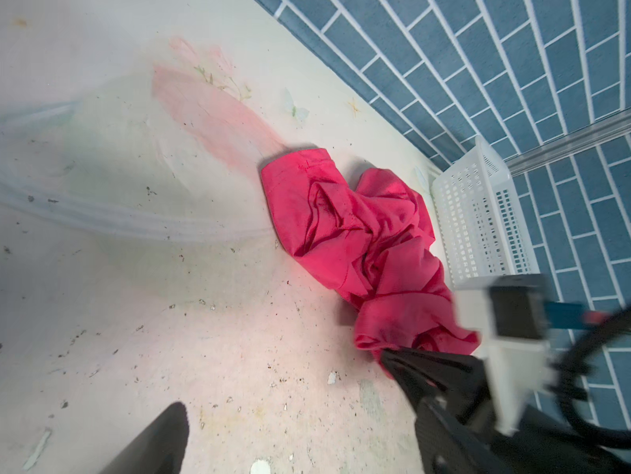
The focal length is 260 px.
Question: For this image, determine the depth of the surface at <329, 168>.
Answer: 31.4 centimeters

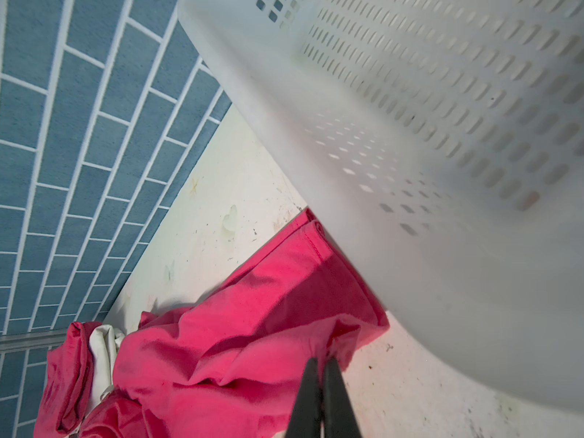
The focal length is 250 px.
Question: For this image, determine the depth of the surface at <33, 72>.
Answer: 32.3 centimeters

